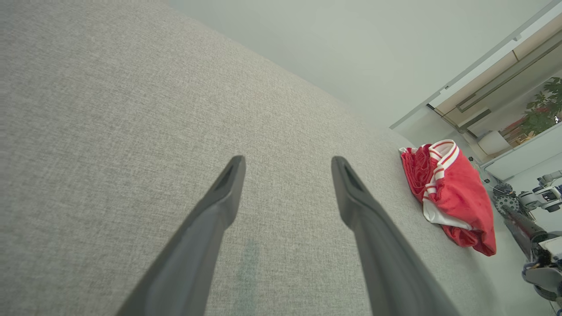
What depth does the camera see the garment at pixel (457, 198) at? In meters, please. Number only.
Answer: 0.316
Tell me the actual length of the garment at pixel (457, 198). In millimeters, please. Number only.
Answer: 185
